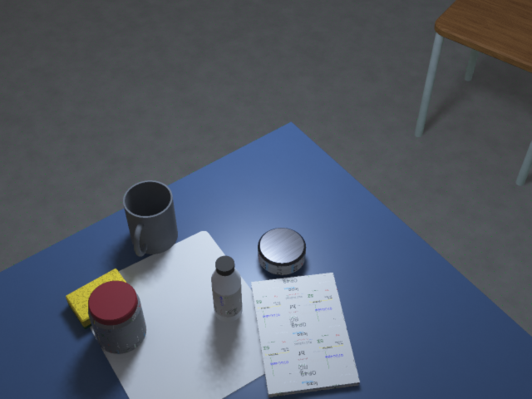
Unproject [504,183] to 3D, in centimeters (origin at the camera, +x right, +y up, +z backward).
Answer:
(78.5, 5.3, -239.5)

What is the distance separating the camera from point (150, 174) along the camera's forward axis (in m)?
2.421

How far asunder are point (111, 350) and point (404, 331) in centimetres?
47.7

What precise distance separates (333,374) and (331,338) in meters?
0.064

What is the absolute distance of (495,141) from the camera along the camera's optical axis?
2523 millimetres

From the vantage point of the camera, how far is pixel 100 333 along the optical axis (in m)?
1.127

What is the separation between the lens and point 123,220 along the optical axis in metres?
1.354

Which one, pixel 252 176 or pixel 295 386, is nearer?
pixel 295 386

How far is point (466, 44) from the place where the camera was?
216.5 centimetres

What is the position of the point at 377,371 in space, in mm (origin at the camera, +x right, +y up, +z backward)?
(177, -273, -1151)

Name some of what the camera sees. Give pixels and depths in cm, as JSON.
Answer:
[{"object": "book", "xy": [303, 335], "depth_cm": 118.2}, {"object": "can", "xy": [281, 251], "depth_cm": 126.3}]

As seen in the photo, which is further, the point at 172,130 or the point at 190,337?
the point at 172,130

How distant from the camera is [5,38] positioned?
2908 mm

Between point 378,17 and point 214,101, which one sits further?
point 378,17

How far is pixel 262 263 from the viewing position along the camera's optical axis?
4.175ft

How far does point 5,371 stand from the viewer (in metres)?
1.151

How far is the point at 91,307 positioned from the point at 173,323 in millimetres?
154

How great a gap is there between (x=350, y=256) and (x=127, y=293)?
407mm
